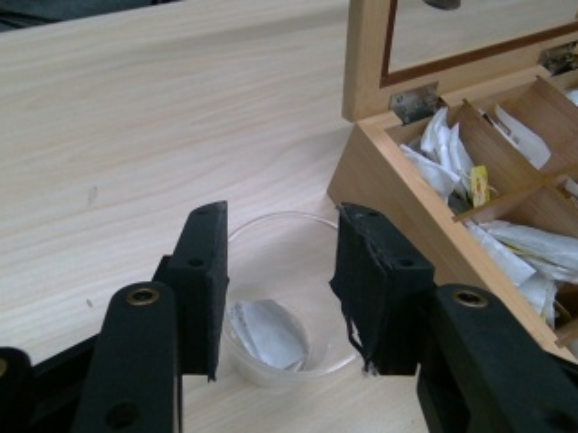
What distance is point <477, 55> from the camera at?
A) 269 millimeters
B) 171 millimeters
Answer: A)
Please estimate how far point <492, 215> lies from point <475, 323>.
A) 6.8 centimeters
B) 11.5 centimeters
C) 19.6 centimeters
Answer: C)
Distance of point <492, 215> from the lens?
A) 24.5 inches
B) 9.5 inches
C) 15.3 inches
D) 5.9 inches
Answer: B)
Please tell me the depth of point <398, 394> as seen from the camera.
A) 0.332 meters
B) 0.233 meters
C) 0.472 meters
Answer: B)
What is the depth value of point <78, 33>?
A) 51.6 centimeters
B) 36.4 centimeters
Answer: B)
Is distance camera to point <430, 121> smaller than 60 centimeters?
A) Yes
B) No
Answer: A)
